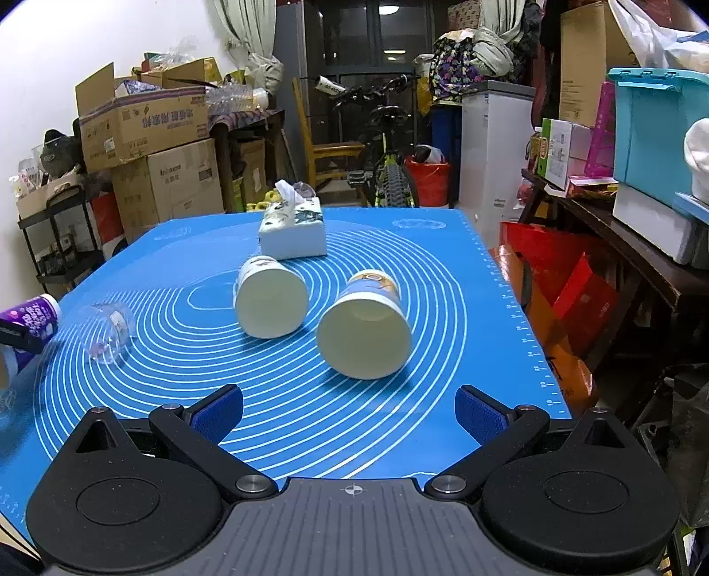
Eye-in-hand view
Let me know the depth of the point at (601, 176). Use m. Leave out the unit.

0.650

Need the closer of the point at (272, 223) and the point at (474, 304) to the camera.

point at (474, 304)

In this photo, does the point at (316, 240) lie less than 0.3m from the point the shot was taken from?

nope

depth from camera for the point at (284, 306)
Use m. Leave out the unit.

0.292

